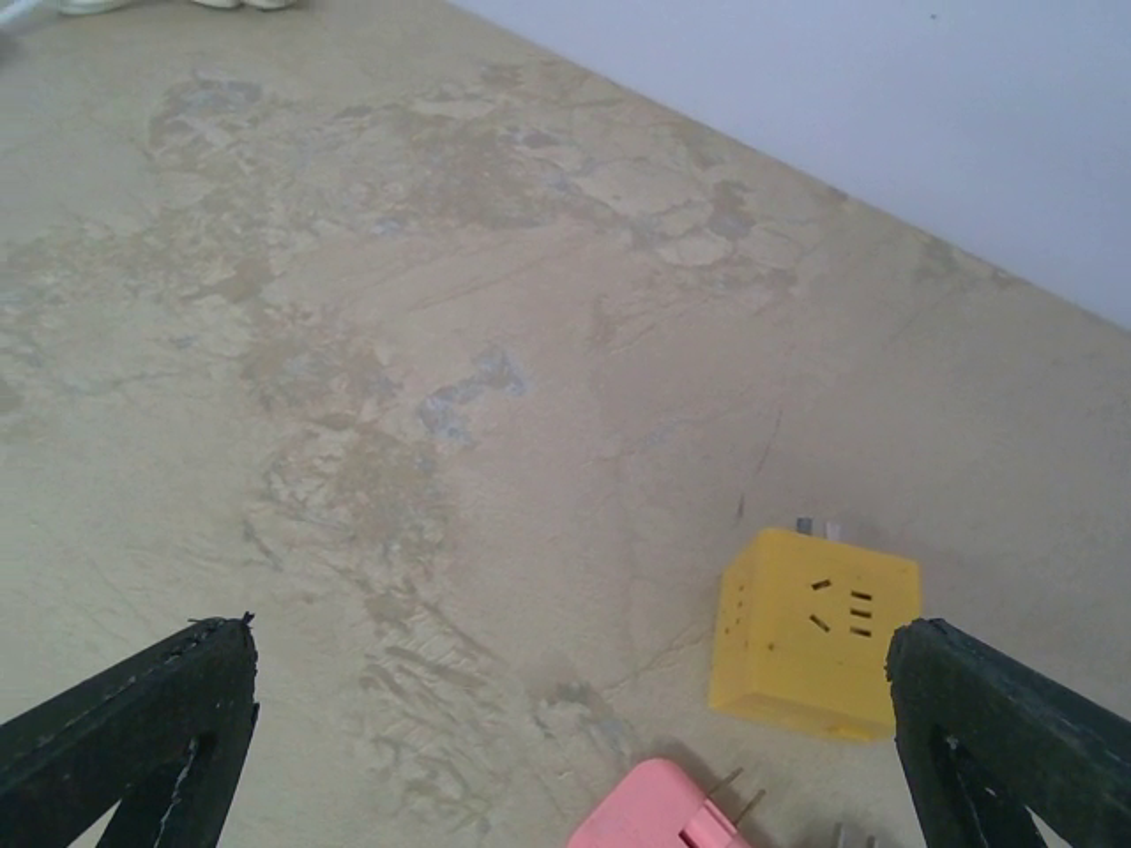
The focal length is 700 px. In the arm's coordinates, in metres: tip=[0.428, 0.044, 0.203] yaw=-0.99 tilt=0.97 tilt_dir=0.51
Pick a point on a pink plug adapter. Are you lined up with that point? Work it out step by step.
Pink plug adapter: at (654, 811)
Where the gripper would land if lowered straight down: (521, 752)
Offset right in the image: about 0.048 m
Offset up in the image: about -0.020 m
Image right, in the arm's axes = (cos(yaw), sin(yaw)) = (cos(-0.99), sin(-0.99)) = (0.549, -0.836)
Image up, in the arm's axes = (-sin(yaw), cos(yaw)) = (0.836, 0.549)
Move = offset right * image right + offset up * image up = 0.048 * (0.549, -0.836) + (-0.020) * (0.836, 0.549) = (0.010, -0.051) m
Goal = tip + move = (0.428, 0.044) + (0.010, -0.051) = (0.438, -0.007) m
Length of the move = sqrt(0.010^2 + (-0.051)^2) = 0.052 m
Lined up (within 0.02 m)? 0.052 >= 0.02, so no
